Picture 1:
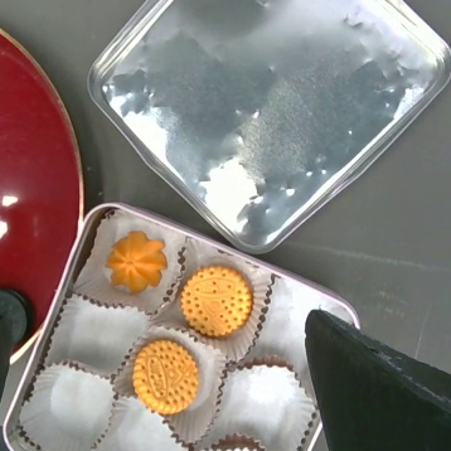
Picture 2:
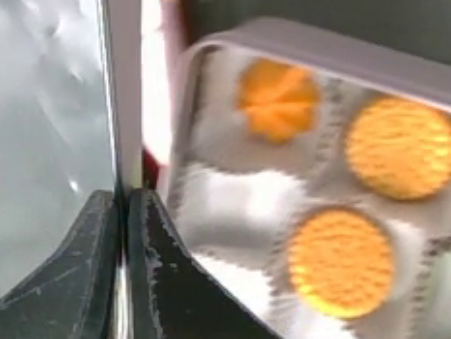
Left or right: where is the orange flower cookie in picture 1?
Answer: left
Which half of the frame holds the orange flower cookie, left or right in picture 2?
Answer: right
